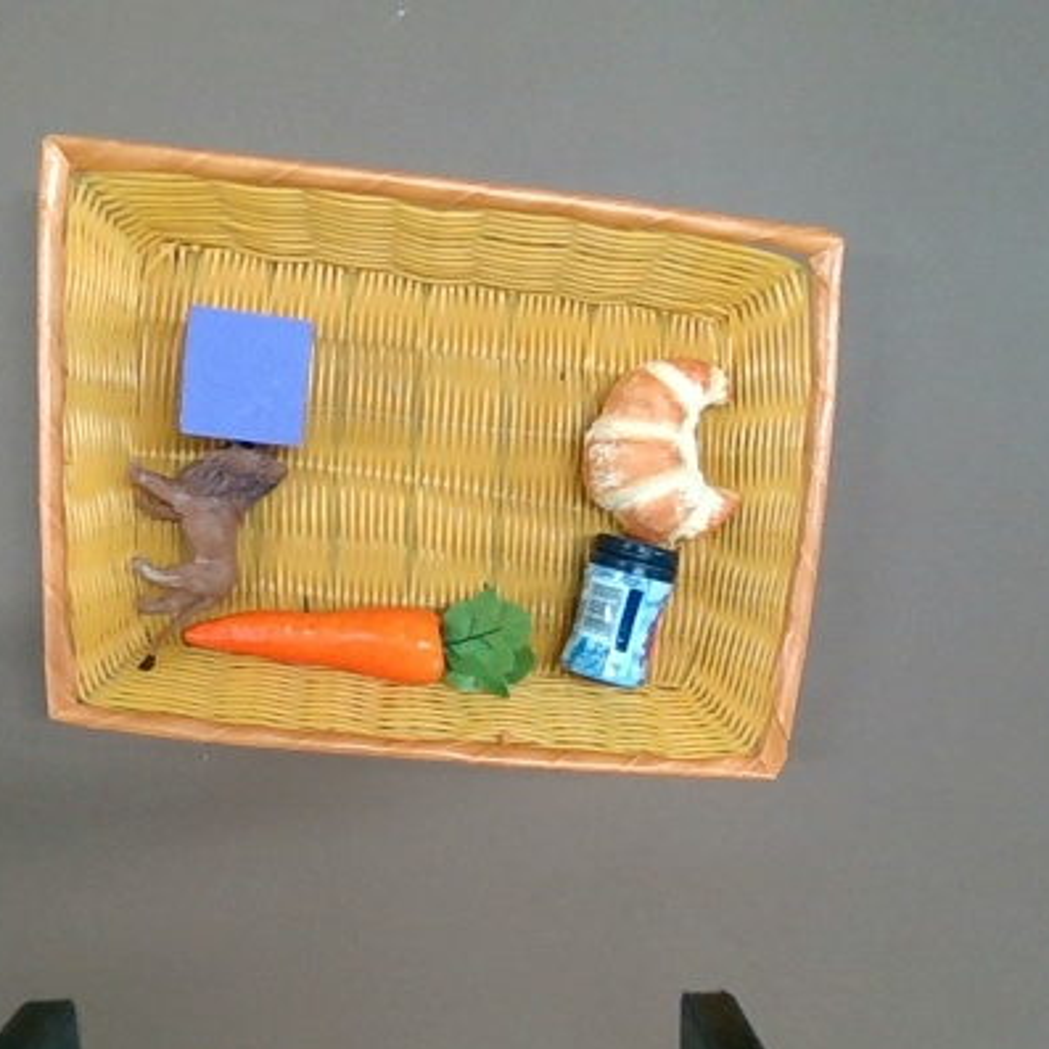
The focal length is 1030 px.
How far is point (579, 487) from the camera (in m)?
0.58
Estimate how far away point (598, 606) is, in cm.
56.1
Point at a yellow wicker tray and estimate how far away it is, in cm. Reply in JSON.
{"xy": [479, 310], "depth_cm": 55.9}
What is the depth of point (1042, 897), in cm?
65.1
